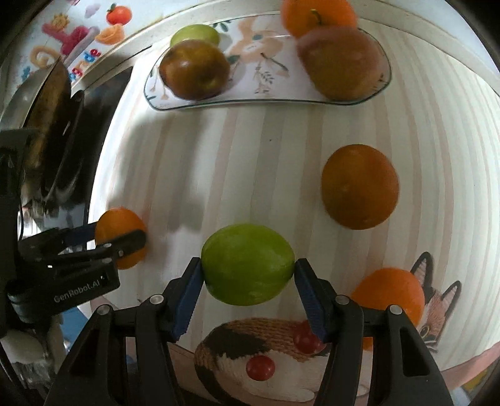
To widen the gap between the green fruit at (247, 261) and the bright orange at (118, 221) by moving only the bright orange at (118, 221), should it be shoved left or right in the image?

left

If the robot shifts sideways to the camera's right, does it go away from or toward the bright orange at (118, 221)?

away from

